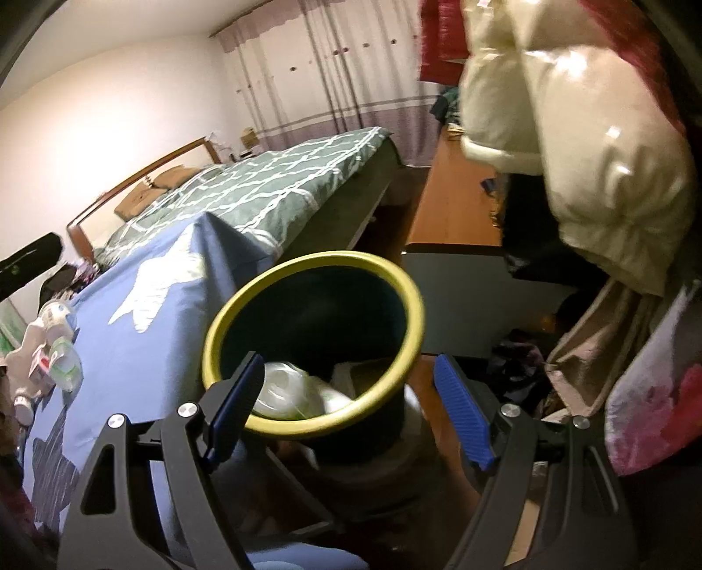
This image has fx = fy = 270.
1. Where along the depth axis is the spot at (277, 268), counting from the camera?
34.6 cm
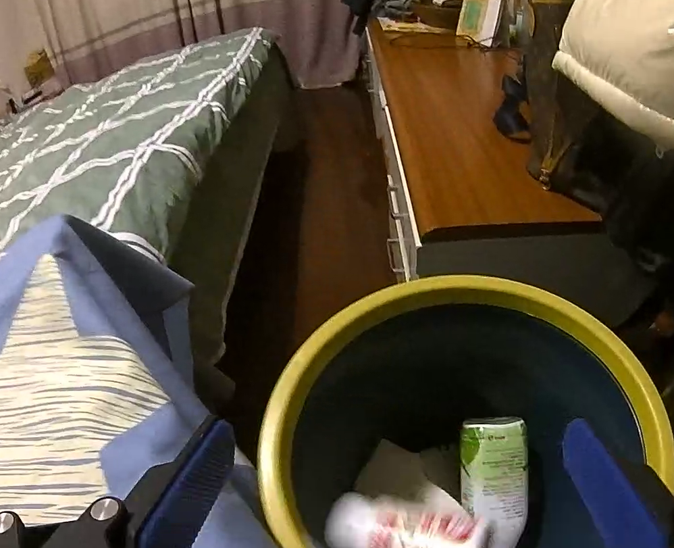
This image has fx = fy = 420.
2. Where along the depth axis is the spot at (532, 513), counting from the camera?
28.4 cm
